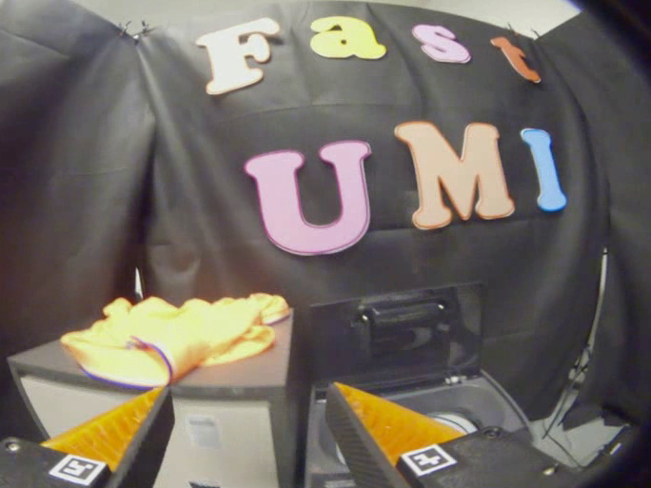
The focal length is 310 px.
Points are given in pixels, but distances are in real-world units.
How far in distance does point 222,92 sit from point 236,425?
2.809 ft

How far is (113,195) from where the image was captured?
0.565m

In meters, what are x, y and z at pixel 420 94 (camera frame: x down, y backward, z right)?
(-0.467, -0.744, 0.287)

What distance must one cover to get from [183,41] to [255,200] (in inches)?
26.13

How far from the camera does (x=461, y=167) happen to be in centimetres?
72.9

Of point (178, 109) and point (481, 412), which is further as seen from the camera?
point (178, 109)

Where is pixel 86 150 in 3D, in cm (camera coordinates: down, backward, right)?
(-24.7, -49.3, -49.1)

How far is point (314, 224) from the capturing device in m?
0.757

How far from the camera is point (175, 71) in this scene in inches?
28.13

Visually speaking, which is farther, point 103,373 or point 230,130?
point 230,130

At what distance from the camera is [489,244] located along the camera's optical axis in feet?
2.506

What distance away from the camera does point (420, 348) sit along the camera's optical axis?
21.51 inches

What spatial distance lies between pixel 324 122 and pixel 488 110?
508 millimetres

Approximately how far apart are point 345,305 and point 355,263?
0.776 feet

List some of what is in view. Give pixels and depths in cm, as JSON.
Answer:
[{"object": "pale cabinet", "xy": [215, 471], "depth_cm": 24.1}, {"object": "washing machine", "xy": [473, 403], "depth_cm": 47.8}, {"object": "clothes", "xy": [172, 337], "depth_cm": 26.8}]

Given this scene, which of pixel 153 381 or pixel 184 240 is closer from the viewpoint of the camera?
pixel 153 381

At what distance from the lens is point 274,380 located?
24.1 centimetres

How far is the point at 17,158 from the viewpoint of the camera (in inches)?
12.79
